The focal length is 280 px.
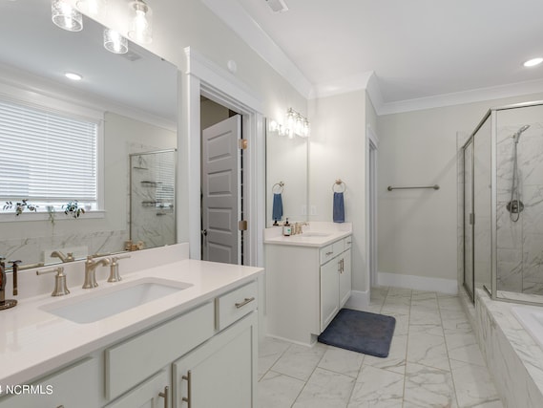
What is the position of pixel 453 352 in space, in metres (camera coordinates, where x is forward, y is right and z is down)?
(2.23, 1.45, 1.17)

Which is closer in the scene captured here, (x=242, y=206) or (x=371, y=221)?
(x=242, y=206)

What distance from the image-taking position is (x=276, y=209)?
270cm

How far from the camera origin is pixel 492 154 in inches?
92.6

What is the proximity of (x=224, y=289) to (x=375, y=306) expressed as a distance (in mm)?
2673

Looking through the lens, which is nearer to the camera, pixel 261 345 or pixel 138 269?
pixel 138 269

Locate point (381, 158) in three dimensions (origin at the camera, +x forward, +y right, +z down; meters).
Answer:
(4.08, 1.59, -0.66)

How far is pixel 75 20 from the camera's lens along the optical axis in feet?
3.74

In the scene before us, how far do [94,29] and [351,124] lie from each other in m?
2.62

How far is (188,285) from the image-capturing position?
3.78 ft

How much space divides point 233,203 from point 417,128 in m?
2.91

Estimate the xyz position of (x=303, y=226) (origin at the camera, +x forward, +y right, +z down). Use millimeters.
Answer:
(3254, 376, 265)

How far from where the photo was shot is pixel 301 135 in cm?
313

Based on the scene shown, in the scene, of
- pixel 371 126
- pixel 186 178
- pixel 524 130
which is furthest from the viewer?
pixel 371 126

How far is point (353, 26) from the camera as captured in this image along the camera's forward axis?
2315mm

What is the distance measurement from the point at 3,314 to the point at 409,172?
4160 mm

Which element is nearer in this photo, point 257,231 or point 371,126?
point 257,231

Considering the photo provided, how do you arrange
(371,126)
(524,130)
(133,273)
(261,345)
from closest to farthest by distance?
1. (133,273)
2. (261,345)
3. (524,130)
4. (371,126)

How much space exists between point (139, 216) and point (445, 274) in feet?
12.6

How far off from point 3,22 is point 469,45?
329 centimetres

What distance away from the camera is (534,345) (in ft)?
4.92

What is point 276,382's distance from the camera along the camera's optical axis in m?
1.88

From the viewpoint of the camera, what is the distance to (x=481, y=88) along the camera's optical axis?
11.5 ft
